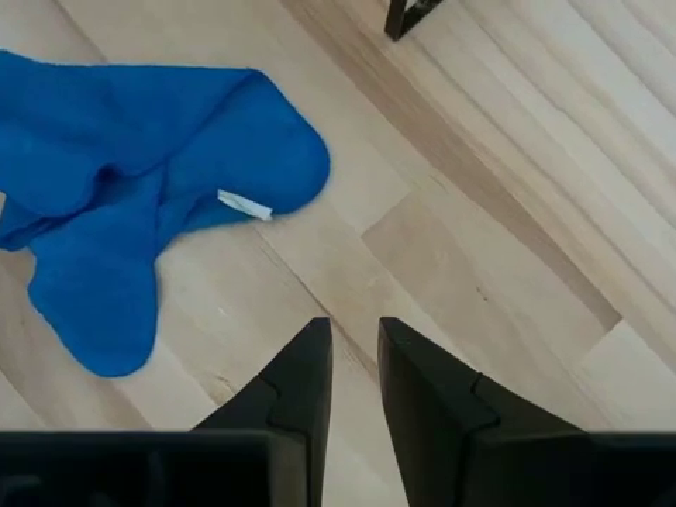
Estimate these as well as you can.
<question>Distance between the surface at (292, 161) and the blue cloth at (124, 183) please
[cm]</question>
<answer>10.5 centimeters.</answer>
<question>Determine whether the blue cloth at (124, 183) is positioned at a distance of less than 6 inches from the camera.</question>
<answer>No.</answer>
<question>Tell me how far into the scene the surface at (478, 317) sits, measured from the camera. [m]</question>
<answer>0.295 meters.</answer>
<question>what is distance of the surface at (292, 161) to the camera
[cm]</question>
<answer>29.2 centimeters.</answer>
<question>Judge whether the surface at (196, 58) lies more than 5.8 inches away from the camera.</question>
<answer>Yes.</answer>
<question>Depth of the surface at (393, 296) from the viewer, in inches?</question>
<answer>11.5 inches.</answer>
